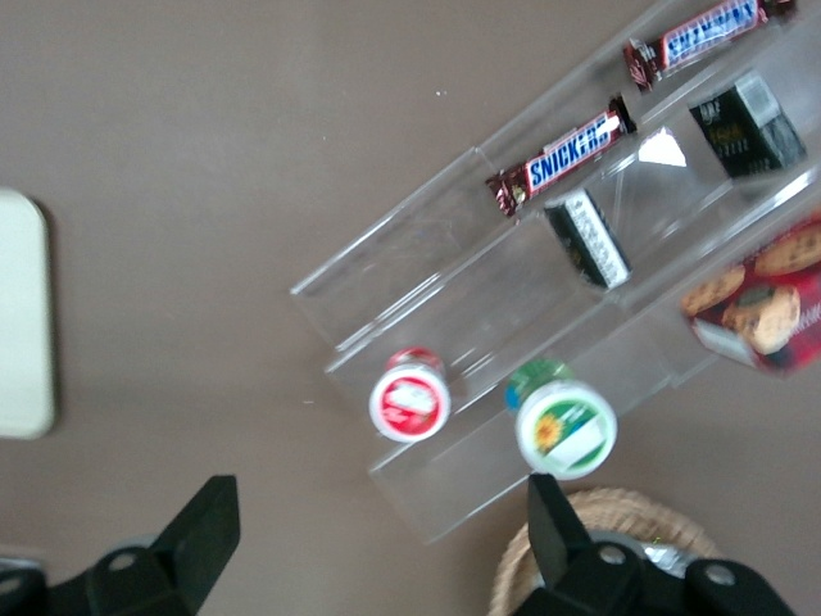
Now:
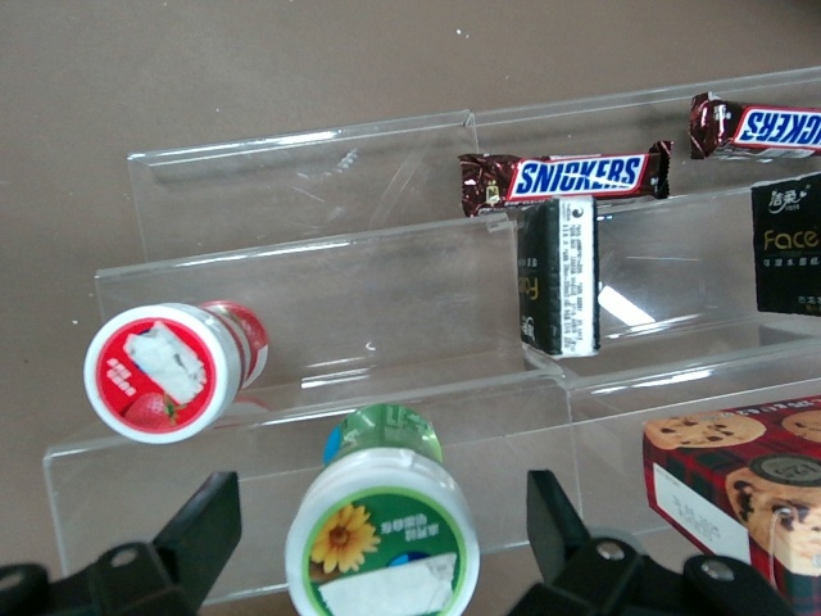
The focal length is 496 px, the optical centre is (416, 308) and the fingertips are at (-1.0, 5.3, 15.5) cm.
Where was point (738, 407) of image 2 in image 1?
[731, 266]
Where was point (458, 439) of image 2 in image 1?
[576, 359]
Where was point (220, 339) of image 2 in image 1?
[429, 373]
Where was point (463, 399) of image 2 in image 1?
[567, 337]
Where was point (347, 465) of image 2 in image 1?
[530, 402]
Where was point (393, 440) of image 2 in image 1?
[543, 380]
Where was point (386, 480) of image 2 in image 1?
[551, 400]
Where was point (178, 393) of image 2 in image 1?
[425, 408]
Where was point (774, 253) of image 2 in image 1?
[721, 143]
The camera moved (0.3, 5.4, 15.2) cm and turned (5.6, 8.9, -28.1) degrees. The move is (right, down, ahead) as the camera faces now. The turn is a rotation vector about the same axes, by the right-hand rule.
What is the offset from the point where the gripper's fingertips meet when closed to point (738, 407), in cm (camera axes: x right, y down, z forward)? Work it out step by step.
Same point in image 1: (731, 266)
Lens distortion: small
Without the rotation = (731, 266) rotated by (-5.6, -8.9, 28.1) degrees = (610, 439)
Disparity in x = 610 - 738 = -128 px
Pixels from centre = 610 - 416 = 194 px
Depth = (focal length * move right - pixels from centre * move ahead) / disparity = (496 * 0.3 - 194 * 15.2) / (-128) = (148.8 - 2948.8) / (-128) = -2800 / (-128) = 21.9 cm
Right of the camera ≈ 14.4 cm
Down from the camera ≈ 4.4 cm
From the fingertips = (right, down, depth) - fingertips = (14.4, 4.4, 21.9) - (-1.0, 5.3, 15.5) = (15.4, -0.9, 6.4) cm
Between the fingers? no
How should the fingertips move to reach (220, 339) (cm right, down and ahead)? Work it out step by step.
Same point in image 1: (429, 373)
Lens distortion: small
Without the rotation = (429, 373) rotated by (-5.6, -8.9, 28.1) degrees = (309, 402)
Disparity in x = 309 - 220 = 89 px
Pixels from centre = 309 - 416 = -107 px
Depth = (focal length * move right - pixels from centre * move ahead) / disparity = (496 * 0.3 - (-107) * 15.2) / 89 = (148.8 - (-1626.4)) / 89 = 1775.2 / 89 = 19.9 cm
Right of the camera = (x - centre x) * depth / focal length = (220 - 416) * 19.9 / 496 = -7.9 cm
Down from the camera = (y - centre y) * depth / focal length = (339 - 308) * 19.9 / 496 = 1.2 cm
From the fingertips = (right, down, depth) - fingertips = (-7.9, 1.2, 19.9) - (-1.0, 5.3, 15.5) = (-6.9, -4.1, 4.4) cm
Between the fingers? no
